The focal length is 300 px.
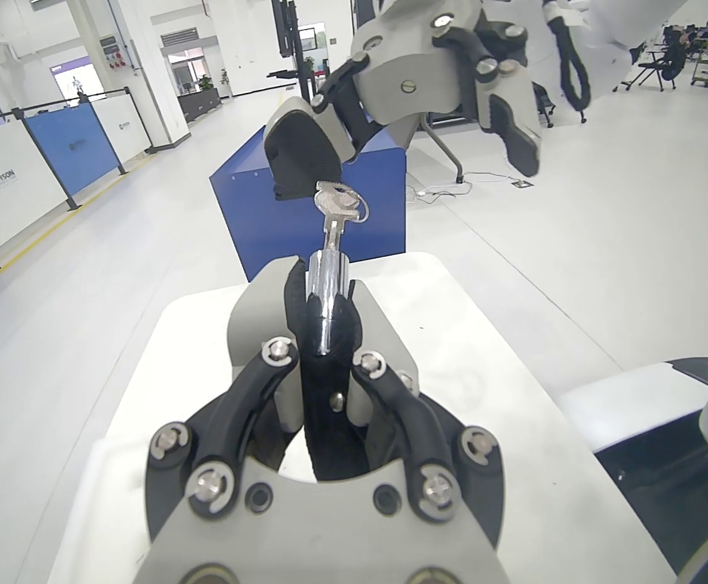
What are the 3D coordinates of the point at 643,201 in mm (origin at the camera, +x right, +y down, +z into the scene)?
(1923, -600, 2027)

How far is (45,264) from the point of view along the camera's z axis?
218.1cm

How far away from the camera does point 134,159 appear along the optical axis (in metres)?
4.852

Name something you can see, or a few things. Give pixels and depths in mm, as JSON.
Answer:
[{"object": "key", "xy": [337, 200], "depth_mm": 154}, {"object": "lock", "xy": [327, 277], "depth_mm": 127}]

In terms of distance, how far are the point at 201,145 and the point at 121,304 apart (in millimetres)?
4363

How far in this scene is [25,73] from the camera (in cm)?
368.5

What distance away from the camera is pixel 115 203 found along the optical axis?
124.89 inches

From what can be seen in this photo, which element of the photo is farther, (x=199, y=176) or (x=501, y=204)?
(x=199, y=176)

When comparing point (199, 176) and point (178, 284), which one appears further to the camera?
point (199, 176)

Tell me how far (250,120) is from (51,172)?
3.436m

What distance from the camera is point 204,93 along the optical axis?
5900 mm

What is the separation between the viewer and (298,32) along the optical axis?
79.61 inches

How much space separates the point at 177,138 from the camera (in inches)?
208.13

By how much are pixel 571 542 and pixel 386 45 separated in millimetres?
418

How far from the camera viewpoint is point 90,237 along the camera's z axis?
2494 mm

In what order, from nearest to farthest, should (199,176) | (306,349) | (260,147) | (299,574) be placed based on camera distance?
(299,574) → (306,349) → (260,147) → (199,176)

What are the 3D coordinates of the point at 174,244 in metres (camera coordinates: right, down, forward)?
(-1.373, -0.364, 2.169)

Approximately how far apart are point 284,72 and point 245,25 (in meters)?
4.933
